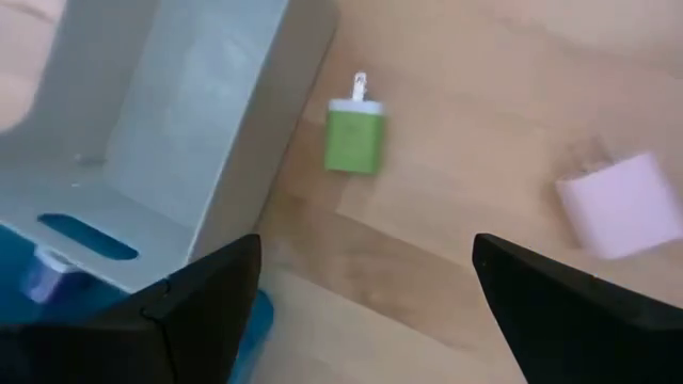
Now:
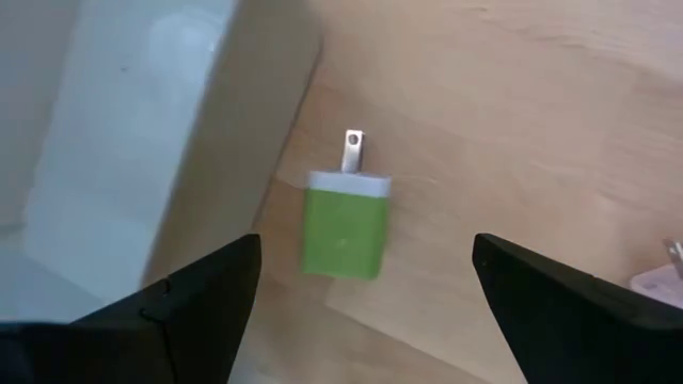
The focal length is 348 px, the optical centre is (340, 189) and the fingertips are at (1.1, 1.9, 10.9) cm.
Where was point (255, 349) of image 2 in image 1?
[282, 252]
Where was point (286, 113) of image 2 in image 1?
[309, 73]
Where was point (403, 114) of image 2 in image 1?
[395, 67]
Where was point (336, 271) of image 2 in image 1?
[348, 165]
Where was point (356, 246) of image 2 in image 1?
[362, 148]
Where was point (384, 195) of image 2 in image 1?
[381, 113]
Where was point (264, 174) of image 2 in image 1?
[294, 112]
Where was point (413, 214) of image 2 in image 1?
[402, 139]
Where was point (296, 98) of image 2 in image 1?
[316, 62]
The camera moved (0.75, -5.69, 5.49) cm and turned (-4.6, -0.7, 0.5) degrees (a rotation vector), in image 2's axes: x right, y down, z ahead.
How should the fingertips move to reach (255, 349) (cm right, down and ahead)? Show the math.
Match in image 1: (282, 252)
Lens distortion: small
Without the rotation = (282, 252) rotated by (4.6, 0.7, -0.5) degrees = (287, 224)
Shift in y = 224 - 349 = -125 px
Pixels from centre = 224 - 189 = 35 px
Depth = (focal length * move down - pixels from centre * move ahead) / shift = (348 * (-5.69) - 35 * 5.49) / (-125) = (-1980.12 - 192.15) / (-125) = -2172.27 / (-125) = 17.4 cm
Right of the camera = (x - centre x) * depth / focal length = (255 - 340) * 17.4 / 348 = -4.2 cm
Down from the camera = (y - centre y) * depth / focal length = (349 - 189) * 17.4 / 348 = 8.0 cm
From the fingertips = (right, down, depth) - fingertips = (-4.2, 8.0, 17.4) - (1.1, 1.9, 10.9) = (-5.3, 6.1, 6.5) cm
Between the fingers? no
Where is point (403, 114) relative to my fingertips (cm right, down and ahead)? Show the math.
Match in image 1: (395, 67)
Lens distortion: small
Without the rotation = (395, 67) rotated by (4.6, 0.7, -0.5) degrees = (400, 34)
Shift in y = 34 - 114 = -80 px
Pixels from centre = 34 - 189 = -155 px
Depth = (focal length * move down - pixels from centre * move ahead) / shift = (348 * (-5.69) - (-155) * 5.49) / (-80) = (-1980.12 - (-850.95)) / (-80) = -1129.17 / (-80) = 14.1 cm
Right of the camera = (x - centre x) * depth / focal length = (403 - 340) * 14.1 / 348 = 2.6 cm
Down from the camera = (y - centre y) * depth / focal length = (114 - 189) * 14.1 / 348 = -3.0 cm
From the fingertips = (right, down, depth) - fingertips = (2.6, -3.0, 14.1) - (1.1, 1.9, 10.9) = (1.5, -4.9, 3.2) cm
Between the fingers? no
